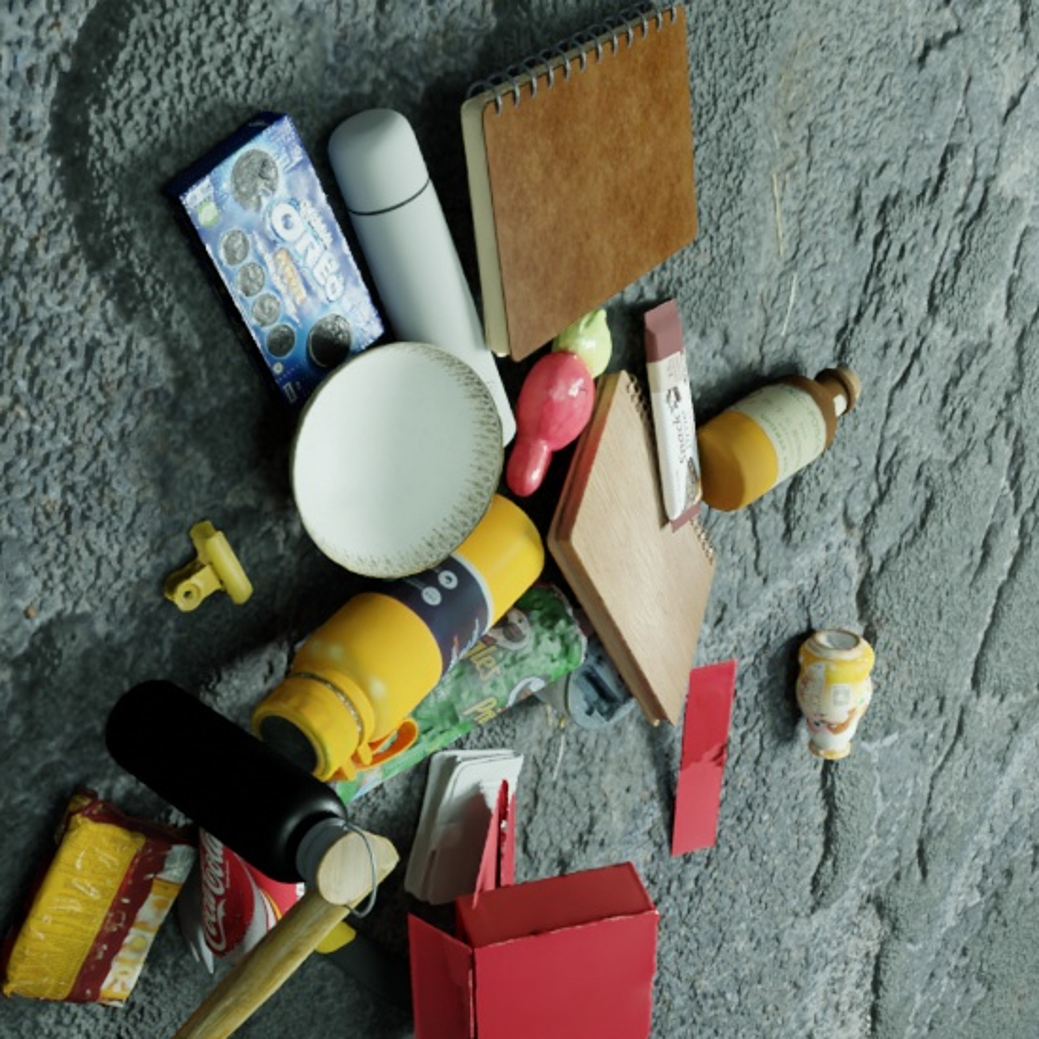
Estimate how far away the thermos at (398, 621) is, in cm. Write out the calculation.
Edges: (512, 500), (293, 763)
True size parallel to the image plane ≈ 21.4 cm
Size in pixels = sqrt((512 - 293)^2 + (763 - 500)^2) = 342 px
Focal length ≈ 1730 px
Depth = focal length * true size / size in pixels = 1730 * 21.4 / 342 = 108.3 cm
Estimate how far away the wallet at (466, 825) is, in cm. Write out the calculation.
Edges: (479, 749), (445, 904)
True size parallel to the image plane ≈ 11.6 cm
Size in pixels = sqrt((479 - 445)^2 + (904 - 749)^2) = 159 px
Depth = focal length * true size / size in pixels = 1730 * 11.6 / 159 = 126.2 cm
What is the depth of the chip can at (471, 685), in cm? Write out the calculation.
Edges: (345, 802), (560, 591)
True size parallel to the image plane ≈ 20.2 cm
Size in pixels = sqrt((560 - 345)^2 + (802 - 591)^2) = 301 px
Depth = focal length * true size / size in pixels = 1730 * 20.2 / 301 = 116.1 cm
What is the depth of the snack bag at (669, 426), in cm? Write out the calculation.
Edges: (658, 303), (685, 523)
True size parallel to the image plane ≈ 15.8 cm
Size in pixels = sqrt((685 - 658)^2 + (523 - 303)^2) = 222 px
Depth = focal length * true size / size in pixels = 1730 * 15.8 / 222 = 123.1 cm
